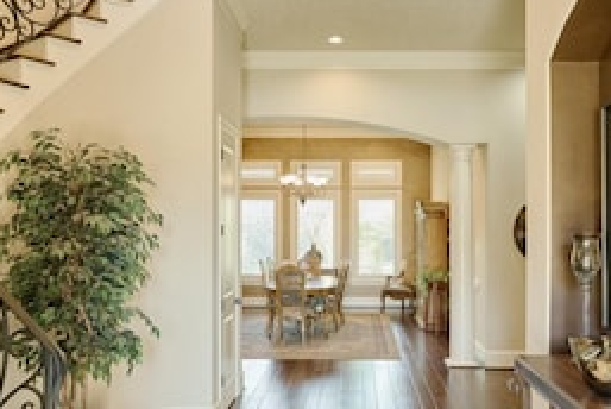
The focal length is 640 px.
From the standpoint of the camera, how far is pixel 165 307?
15.6 feet

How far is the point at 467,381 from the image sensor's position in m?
6.06

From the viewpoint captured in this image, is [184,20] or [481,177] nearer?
[184,20]

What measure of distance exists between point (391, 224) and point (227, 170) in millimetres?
7038

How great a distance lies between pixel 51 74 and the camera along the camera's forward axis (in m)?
4.71

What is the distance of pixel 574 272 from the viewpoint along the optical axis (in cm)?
311

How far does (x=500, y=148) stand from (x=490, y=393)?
2544 millimetres

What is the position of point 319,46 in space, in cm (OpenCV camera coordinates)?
(18, -159, 661)

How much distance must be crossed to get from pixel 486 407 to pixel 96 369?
3125 mm

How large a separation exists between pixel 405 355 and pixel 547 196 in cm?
454

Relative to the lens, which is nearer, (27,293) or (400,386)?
(27,293)

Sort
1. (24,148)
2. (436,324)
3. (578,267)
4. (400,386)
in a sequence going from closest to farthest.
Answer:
(578,267), (24,148), (400,386), (436,324)

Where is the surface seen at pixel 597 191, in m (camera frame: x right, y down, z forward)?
(1.52, -0.06, 3.22)

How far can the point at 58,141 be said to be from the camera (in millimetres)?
4745

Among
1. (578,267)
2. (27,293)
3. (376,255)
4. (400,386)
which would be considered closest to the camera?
(578,267)

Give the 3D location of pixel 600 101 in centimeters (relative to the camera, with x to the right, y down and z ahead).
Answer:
(155, -54, 327)

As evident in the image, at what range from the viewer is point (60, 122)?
4.77 m

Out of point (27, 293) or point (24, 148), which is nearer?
point (27, 293)

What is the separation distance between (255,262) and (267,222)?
820 mm

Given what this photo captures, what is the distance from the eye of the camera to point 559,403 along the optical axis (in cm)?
249

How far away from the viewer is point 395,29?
6.02 meters

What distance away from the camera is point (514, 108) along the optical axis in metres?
6.65

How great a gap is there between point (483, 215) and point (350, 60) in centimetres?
214
